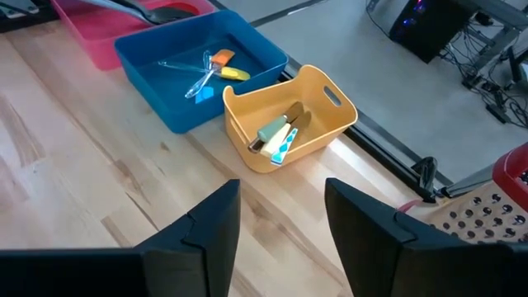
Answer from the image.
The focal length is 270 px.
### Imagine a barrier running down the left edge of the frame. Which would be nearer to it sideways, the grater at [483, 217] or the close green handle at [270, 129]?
the close green handle

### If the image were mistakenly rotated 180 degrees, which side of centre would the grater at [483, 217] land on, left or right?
left

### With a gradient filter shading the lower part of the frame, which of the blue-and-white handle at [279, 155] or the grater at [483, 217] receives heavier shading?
the grater

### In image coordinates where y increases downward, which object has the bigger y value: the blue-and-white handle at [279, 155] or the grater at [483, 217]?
the grater

